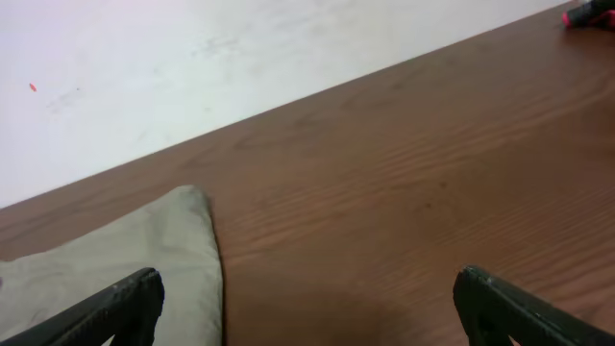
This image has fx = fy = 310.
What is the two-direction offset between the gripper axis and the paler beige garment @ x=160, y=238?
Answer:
16.2 cm to the left and 14.1 cm down.
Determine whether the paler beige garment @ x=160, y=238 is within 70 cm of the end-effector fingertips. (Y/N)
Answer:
Y.
